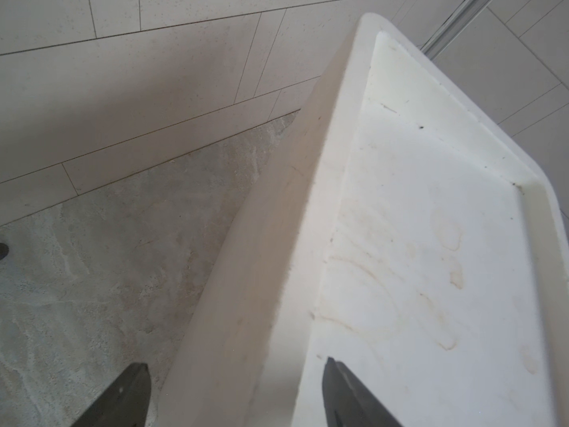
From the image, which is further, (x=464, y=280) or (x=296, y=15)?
(x=296, y=15)

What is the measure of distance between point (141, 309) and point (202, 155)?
0.743 ft

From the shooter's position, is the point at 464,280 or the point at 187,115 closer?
the point at 464,280

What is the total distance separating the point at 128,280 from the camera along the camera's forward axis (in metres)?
0.299

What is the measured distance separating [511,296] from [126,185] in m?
0.391

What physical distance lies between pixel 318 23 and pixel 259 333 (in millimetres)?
398

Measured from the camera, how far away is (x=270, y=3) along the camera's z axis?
28.8cm

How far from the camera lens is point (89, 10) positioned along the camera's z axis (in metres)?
0.174

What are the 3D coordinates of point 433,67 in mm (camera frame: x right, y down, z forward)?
(96, -90, 200)

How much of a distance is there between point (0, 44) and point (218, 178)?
27.4 cm

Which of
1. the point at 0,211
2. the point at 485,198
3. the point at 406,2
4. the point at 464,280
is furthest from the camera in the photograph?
the point at 406,2

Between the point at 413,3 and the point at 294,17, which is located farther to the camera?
the point at 413,3

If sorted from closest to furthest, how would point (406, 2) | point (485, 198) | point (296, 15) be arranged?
point (485, 198), point (296, 15), point (406, 2)

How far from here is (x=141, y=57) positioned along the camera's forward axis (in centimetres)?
22.9

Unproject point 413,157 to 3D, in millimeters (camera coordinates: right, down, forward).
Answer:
(84, -35, 200)

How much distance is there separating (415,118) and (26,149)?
0.332 meters

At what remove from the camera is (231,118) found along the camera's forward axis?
40.4 cm

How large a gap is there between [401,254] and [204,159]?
12.86 inches

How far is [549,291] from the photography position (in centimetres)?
19.6

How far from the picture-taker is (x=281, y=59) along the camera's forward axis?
1.240ft

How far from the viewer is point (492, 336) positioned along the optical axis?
0.166 m

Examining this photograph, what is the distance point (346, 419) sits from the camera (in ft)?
0.249

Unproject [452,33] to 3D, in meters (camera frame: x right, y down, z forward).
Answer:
(0.360, -0.373, 0.679)
